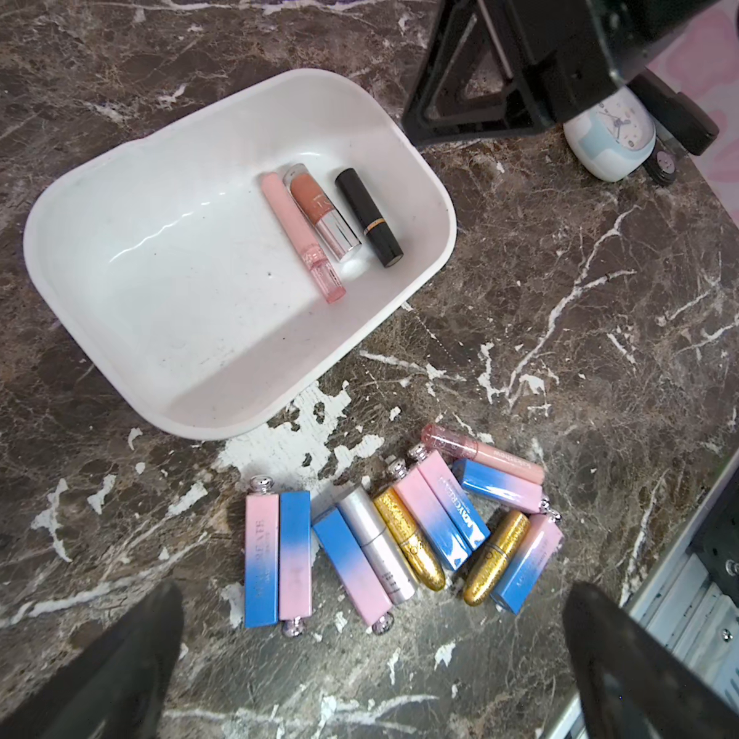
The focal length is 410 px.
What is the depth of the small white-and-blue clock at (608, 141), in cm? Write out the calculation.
Physical span ≈ 9.6 cm
Edge pixels: (578, 160), (650, 116)
Span in the image = √((650 - 578)² + (160 - 116)²) = 84 px
Depth = focal length × physical span / span in the image = 410 × 9.6 / 84 = 46.9 cm
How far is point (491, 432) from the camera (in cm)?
34.4
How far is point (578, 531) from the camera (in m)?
0.35
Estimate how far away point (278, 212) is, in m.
0.32
